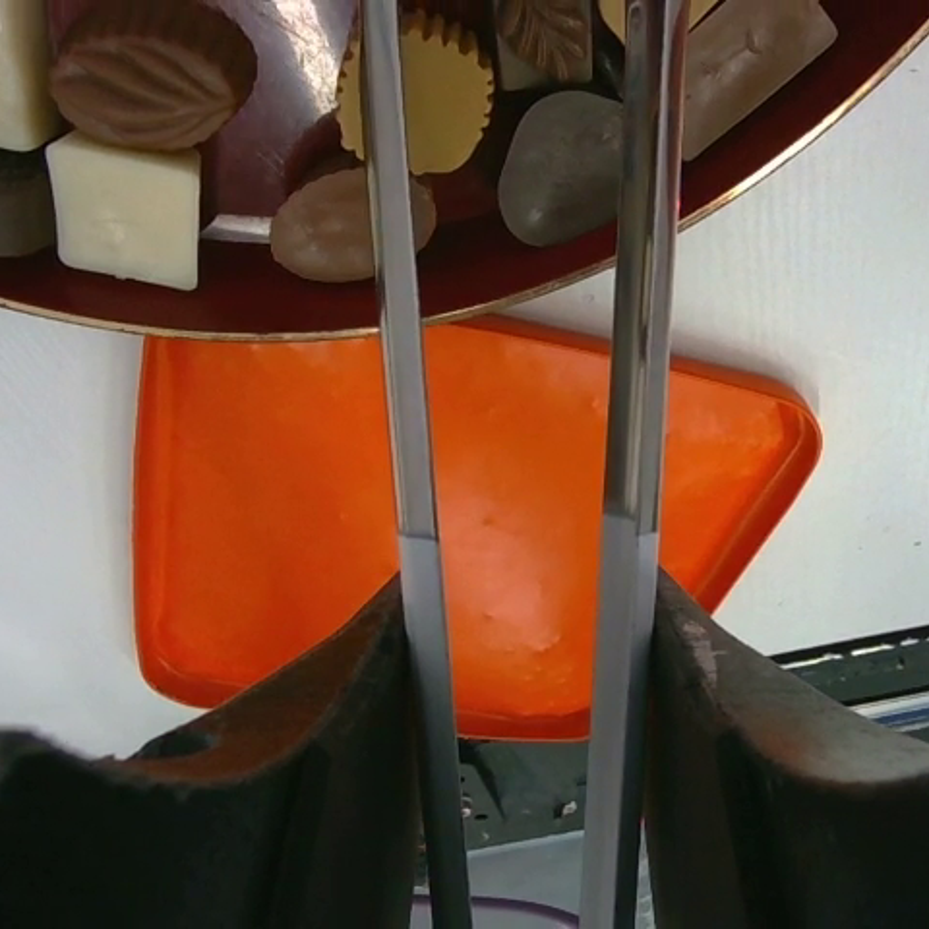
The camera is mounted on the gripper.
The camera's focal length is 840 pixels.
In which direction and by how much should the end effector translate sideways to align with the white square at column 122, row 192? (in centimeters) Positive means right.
-8.0

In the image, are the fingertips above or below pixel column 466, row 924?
above

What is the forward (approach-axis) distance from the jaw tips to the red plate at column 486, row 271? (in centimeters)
6.7

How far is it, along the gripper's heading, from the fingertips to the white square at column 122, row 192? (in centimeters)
6.5

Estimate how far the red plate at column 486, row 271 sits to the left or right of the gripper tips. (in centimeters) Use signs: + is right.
-1.0

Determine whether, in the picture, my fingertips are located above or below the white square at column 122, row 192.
below

